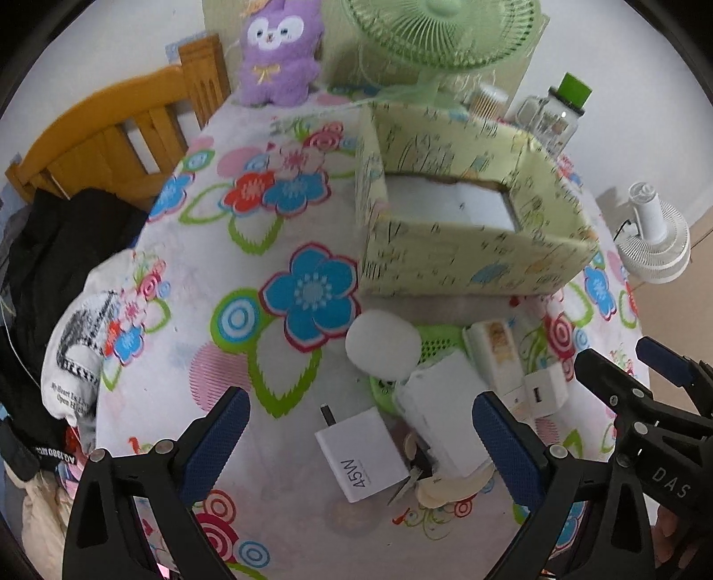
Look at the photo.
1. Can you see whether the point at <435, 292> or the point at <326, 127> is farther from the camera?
The point at <326, 127>, I'd say.
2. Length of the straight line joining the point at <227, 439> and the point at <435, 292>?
About 18.4 centimetres apart.
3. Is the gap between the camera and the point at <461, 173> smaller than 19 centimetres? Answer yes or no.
no
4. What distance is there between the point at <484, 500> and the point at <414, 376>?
Best guess: 13.9 centimetres.
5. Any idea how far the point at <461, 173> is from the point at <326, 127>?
Somewhere around 19.8 centimetres.
